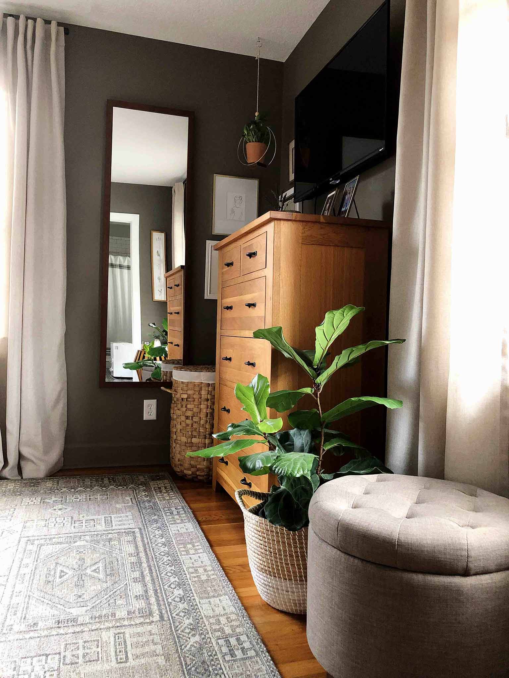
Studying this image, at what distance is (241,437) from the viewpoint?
2336mm

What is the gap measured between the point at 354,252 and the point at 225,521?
1284 mm

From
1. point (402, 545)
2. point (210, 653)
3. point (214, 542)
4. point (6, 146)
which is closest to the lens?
point (402, 545)

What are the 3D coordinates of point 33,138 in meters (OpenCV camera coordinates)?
(-1.22, -1.11, 3.00)

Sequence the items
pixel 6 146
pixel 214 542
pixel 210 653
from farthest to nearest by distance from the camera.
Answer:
pixel 6 146 > pixel 214 542 > pixel 210 653

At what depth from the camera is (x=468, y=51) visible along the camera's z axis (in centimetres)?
157

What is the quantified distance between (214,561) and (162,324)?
67.0 inches

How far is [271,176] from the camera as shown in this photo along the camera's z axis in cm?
357

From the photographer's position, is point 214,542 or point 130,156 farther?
point 130,156

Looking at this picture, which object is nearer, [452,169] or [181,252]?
[452,169]

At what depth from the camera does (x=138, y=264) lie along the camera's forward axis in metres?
3.27

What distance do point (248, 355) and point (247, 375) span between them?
93 mm

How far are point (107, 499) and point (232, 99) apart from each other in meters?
2.53

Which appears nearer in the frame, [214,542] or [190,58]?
[214,542]

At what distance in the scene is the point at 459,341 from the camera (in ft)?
5.08

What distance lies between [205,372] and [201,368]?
0.12 meters

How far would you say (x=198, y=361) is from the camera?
344 cm

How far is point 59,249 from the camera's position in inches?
121

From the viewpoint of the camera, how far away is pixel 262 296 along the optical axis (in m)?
2.05

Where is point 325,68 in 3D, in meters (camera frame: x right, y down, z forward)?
(0.33, -1.26, 2.54)

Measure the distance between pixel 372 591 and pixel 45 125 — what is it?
2.96m

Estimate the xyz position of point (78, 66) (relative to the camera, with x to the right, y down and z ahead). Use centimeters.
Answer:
(-103, -159, 318)

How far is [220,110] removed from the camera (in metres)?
3.46
